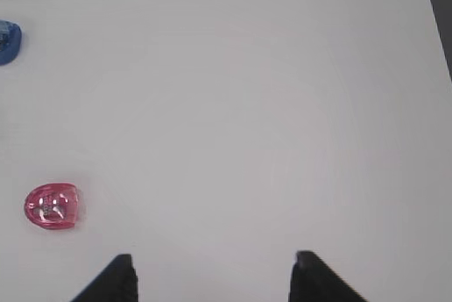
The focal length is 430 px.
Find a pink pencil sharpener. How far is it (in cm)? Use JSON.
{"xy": [52, 204], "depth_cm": 35.6}
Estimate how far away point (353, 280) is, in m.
0.374
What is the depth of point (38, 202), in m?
0.354
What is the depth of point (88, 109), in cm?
39.9
